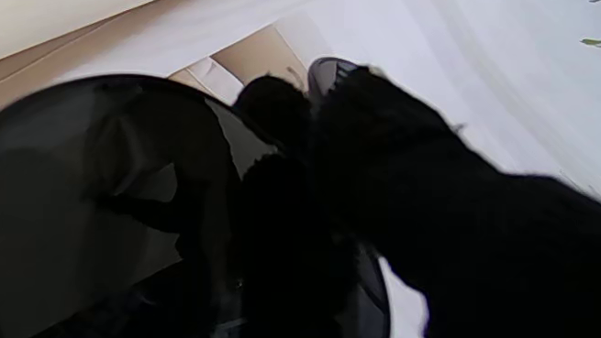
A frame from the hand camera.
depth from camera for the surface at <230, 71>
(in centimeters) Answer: 52.6
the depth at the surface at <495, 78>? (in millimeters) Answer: 710
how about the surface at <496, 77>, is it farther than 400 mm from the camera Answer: Yes.
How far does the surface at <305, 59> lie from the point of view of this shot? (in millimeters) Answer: 587
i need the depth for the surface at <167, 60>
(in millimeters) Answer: 477
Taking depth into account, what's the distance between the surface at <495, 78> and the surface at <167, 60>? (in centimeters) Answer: 44.2
